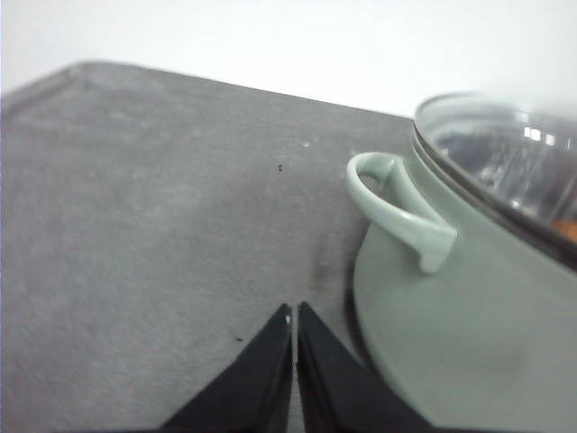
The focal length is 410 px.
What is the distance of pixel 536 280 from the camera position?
0.494 feet

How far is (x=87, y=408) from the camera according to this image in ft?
0.689

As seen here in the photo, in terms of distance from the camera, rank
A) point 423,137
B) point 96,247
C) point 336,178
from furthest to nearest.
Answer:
point 336,178 → point 96,247 → point 423,137

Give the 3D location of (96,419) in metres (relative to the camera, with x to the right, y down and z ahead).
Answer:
(-0.102, 0.102, 0.206)

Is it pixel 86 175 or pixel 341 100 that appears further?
pixel 341 100

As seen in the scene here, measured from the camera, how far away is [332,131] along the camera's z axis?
24.46 inches

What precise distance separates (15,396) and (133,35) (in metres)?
0.621

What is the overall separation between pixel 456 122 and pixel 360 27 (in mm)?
457

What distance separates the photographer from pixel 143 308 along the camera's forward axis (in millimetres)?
270

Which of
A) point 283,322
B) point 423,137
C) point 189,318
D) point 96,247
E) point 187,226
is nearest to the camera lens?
point 283,322

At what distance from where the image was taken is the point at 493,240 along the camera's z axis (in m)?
0.162

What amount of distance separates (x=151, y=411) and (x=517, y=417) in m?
0.173

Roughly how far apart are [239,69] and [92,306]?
1.764 ft

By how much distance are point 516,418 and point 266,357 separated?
130 mm

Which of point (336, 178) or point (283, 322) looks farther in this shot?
point (336, 178)

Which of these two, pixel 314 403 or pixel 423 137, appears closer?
pixel 314 403

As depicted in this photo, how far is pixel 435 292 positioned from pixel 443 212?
3.7 centimetres

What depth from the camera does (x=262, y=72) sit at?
0.705 m

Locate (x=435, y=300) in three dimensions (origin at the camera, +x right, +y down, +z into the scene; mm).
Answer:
(62, 39, 189)

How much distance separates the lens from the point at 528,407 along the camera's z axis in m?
0.162

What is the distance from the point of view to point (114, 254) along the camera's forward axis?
0.306 m

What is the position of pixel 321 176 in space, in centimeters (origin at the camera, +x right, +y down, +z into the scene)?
(2.5, -4.7, 48.2)

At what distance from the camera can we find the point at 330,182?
472mm
